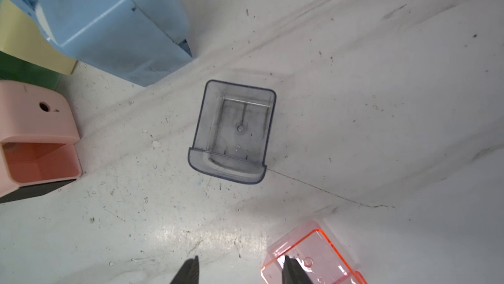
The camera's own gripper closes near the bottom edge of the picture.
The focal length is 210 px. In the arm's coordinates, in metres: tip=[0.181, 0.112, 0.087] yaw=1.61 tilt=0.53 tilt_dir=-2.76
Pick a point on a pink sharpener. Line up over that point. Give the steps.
Pink sharpener: pixel (13, 126)
Spot straight below the gripper: (260, 221)
Offset right in the picture ≈ -0.173 m
Offset up in the picture ≈ 0.068 m
Picture right, in the arm's axes = (cos(yaw), sin(yaw)) = (cos(1.61), sin(1.61)) = (-0.039, 0.999)
Picture up, in the arm's axes = (-sin(yaw), cos(yaw)) = (-0.999, -0.039)
Move = offset right * picture right + offset up * picture up = -0.173 * (-0.039, 0.999) + 0.068 * (-0.999, -0.039) = (-0.061, -0.175) m
New position = tip + move = (0.181, 0.112) + (-0.061, -0.175) = (0.120, -0.063) m
Length of the move = sqrt((-0.061)^2 + (-0.175)^2) = 0.185 m
Lined up before moving (within 0.02 m)? 0.185 >= 0.02, so no
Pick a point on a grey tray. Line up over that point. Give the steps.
Grey tray: pixel (235, 126)
Spot straight below the gripper: (260, 221)
Offset right in the picture ≈ -0.020 m
Offset up in the picture ≈ 0.072 m
Picture right, in the arm's axes = (cos(yaw), sin(yaw)) = (cos(1.61), sin(1.61)) = (-0.039, 0.999)
Picture up, in the arm's axes = (-sin(yaw), cos(yaw)) = (-0.999, -0.039)
Move = offset right * picture right + offset up * picture up = -0.020 * (-0.039, 0.999) + 0.072 * (-0.999, -0.039) = (-0.071, -0.023) m
New position = tip + move = (0.181, 0.112) + (-0.071, -0.023) = (0.110, 0.089) m
Length of the move = sqrt((-0.071)^2 + (-0.023)^2) = 0.075 m
Lined up before moving (within 0.02 m)? 0.075 >= 0.02, so no
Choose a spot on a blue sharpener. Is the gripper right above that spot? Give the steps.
Blue sharpener: pixel (113, 19)
Spot straight below the gripper: (260, 221)
Offset right in the picture ≈ -0.068 m
Offset up in the picture ≈ 0.115 m
Picture right, in the arm's axes = (cos(yaw), sin(yaw)) = (cos(1.61), sin(1.61)) = (-0.039, 0.999)
Picture up, in the arm's axes = (-sin(yaw), cos(yaw)) = (-0.999, -0.039)
Move = offset right * picture right + offset up * picture up = -0.068 * (-0.039, 0.999) + 0.115 * (-0.999, -0.039) = (-0.112, -0.072) m
New position = tip + move = (0.181, 0.112) + (-0.112, -0.072) = (0.069, 0.040) m
Length of the move = sqrt((-0.112)^2 + (-0.072)^2) = 0.133 m
Lined up (within 0.02 m)? 0.133 >= 0.02, so no
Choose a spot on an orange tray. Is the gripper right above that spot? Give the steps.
Orange tray: pixel (332, 271)
Spot straight below the gripper: (260, 221)
Offset right in the picture ≈ 0.055 m
Offset up in the picture ≈ -0.033 m
Picture right, in the arm's axes = (cos(yaw), sin(yaw)) = (cos(1.61), sin(1.61)) = (-0.039, 0.999)
Picture up, in the arm's axes = (-sin(yaw), cos(yaw)) = (-0.999, -0.039)
Move = offset right * picture right + offset up * picture up = 0.055 * (-0.039, 0.999) + (-0.033) * (-0.999, -0.039) = (0.031, 0.056) m
New position = tip + move = (0.181, 0.112) + (0.031, 0.056) = (0.212, 0.168) m
Length of the move = sqrt(0.031^2 + 0.056^2) = 0.064 m
Lined up (within 0.02 m)? 0.064 >= 0.02, so no
